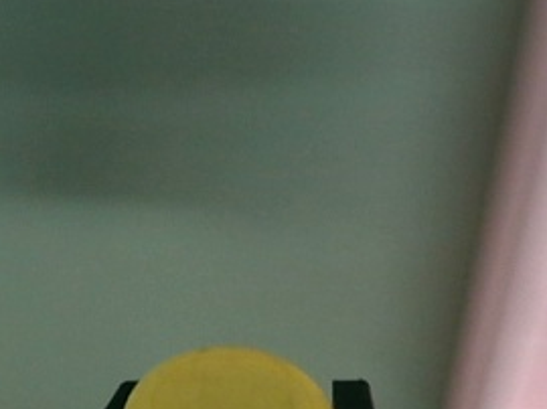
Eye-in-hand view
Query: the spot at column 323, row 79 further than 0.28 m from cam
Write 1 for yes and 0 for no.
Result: 1
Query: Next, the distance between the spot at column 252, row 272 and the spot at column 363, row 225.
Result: Roughly 0.067 m
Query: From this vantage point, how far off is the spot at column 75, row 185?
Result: Roughly 0.409 m
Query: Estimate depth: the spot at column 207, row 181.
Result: Roughly 0.400 m
